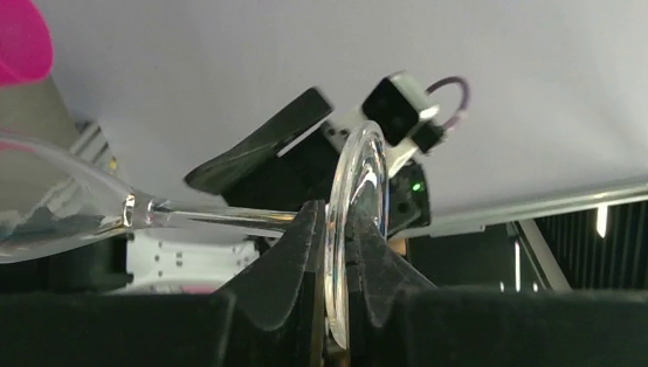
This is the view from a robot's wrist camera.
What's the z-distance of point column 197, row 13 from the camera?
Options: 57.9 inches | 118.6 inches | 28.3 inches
28.3 inches
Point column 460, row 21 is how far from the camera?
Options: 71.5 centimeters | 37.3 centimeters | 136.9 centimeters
71.5 centimeters
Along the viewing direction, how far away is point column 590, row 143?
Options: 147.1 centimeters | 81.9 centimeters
81.9 centimeters
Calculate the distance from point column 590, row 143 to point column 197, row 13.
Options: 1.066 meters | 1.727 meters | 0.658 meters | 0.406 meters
0.658 meters
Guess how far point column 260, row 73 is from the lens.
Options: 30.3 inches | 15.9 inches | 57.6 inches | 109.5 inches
30.3 inches
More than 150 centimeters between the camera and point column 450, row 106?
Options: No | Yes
No
